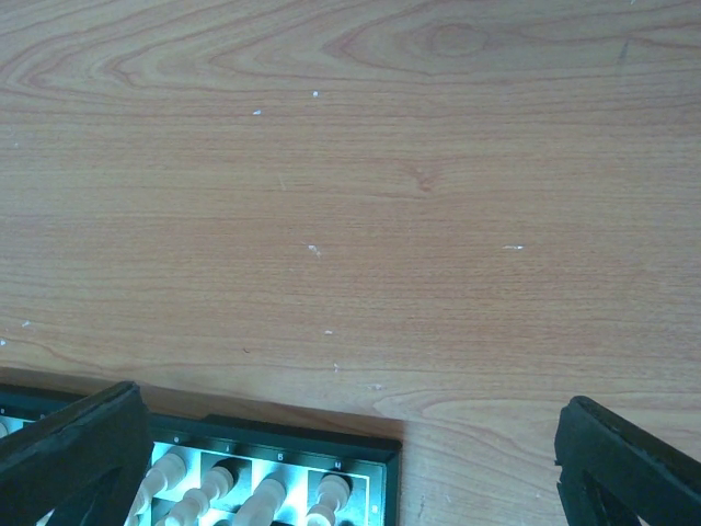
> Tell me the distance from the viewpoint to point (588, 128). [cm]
about 20.4cm
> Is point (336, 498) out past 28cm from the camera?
no
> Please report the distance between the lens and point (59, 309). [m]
about 0.279m
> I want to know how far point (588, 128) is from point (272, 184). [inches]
about 6.5in
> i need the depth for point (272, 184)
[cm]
about 24.2cm
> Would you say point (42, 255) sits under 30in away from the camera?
yes
